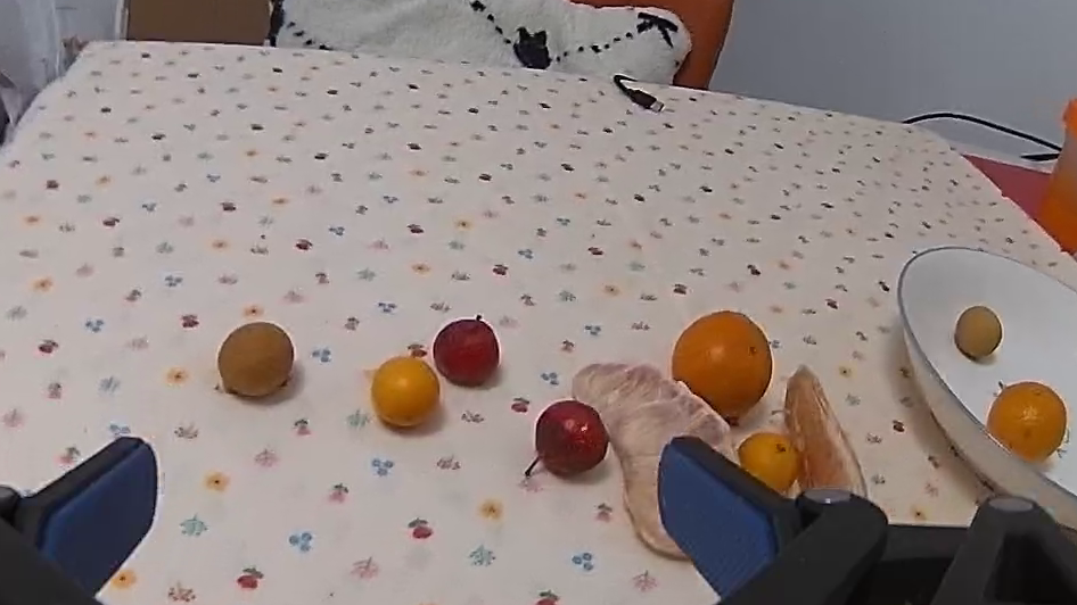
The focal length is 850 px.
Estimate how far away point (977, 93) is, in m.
1.14
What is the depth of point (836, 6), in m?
1.50
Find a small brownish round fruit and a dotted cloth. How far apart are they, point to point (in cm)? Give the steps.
Small brownish round fruit: at (259, 351), depth ≈ 29.1 cm
Dotted cloth: at (170, 198), depth ≈ 39.8 cm
Gap in the image plane ≈ 8.8 cm
Depth gap = 39.8 - 29.1 = 10.7 cm
Straight-line distance = sqrt(gap in the image plane^2 + depth gap^2) = sqrt(8.8^2 + 10.7^2) = 13.9 cm
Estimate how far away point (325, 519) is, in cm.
25.8
